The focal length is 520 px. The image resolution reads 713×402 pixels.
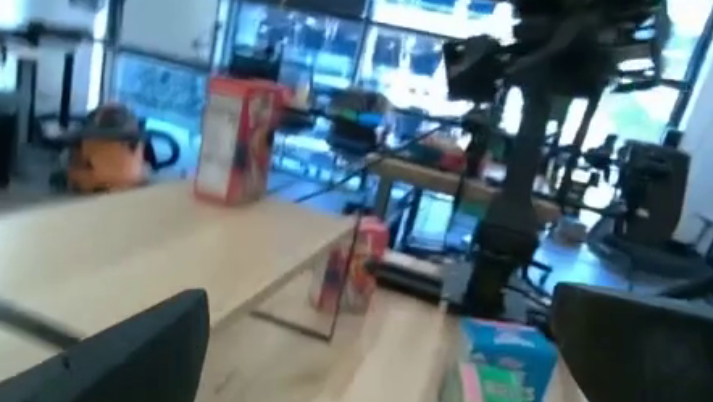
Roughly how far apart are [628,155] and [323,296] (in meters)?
2.34

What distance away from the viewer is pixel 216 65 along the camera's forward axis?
4199 millimetres

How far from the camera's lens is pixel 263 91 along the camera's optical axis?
50.6cm

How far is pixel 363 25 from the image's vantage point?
393.3cm

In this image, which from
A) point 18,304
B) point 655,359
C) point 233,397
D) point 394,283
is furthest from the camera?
point 394,283

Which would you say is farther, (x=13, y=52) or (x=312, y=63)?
(x=312, y=63)

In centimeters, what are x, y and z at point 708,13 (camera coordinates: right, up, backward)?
(250.3, 133.0, -386.0)

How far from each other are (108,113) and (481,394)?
3.72 metres

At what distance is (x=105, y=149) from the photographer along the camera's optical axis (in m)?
3.35

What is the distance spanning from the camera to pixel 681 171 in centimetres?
257.3

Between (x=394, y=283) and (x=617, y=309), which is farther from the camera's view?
(x=394, y=283)

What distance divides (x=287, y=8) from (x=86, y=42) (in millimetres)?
1565

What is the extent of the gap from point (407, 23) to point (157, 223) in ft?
12.18

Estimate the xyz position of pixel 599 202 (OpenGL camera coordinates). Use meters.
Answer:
(1.195, -0.010, -2.633)

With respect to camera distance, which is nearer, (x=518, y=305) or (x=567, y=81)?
(x=567, y=81)

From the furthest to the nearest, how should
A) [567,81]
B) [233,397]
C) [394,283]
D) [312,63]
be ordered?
[312,63] → [394,283] → [233,397] → [567,81]

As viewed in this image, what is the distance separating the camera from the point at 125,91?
13.755ft

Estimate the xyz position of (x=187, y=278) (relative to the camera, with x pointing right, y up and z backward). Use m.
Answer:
(-0.111, -0.051, -0.337)

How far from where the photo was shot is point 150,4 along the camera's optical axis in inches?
162.18

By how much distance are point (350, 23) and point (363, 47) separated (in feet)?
0.73

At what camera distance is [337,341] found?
61.1cm

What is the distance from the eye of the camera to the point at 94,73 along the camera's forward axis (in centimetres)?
397.9

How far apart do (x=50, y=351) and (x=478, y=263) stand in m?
0.63
